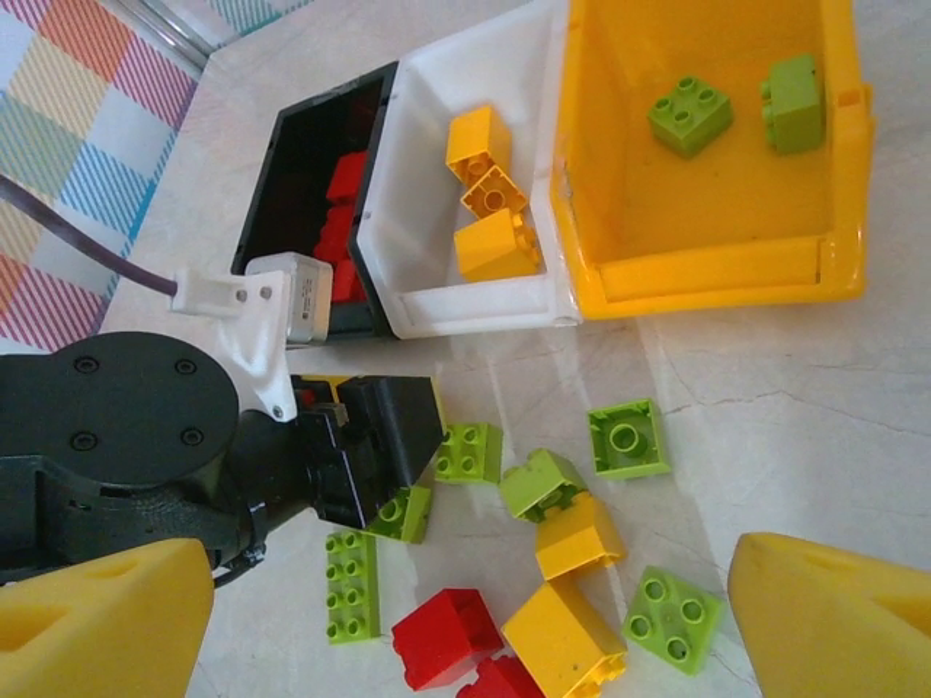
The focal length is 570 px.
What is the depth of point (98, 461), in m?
0.151
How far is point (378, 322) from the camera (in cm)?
36.2
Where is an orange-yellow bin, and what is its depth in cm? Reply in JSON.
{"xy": [742, 224], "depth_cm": 28.9}
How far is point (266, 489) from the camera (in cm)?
24.4
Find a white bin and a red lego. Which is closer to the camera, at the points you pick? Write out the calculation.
White bin: pixel (502, 61), depth ≈ 35.7 cm
Red lego: pixel (447, 636), depth ≈ 26.9 cm
Depths: 26.9 < 35.7
Closer to the camera: red lego
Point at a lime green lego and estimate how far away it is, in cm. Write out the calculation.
Position in the image: (693, 115)
Edge pixels: (670, 95), (713, 138)
Size in pixels = √((713 − 670)² + (138 − 95)²) = 61 px
Physical size ≈ 3.5 cm
Distance from the camera = focal length × physical size / size in pixels = 570 × 3.5 / 61 = 32.7 cm
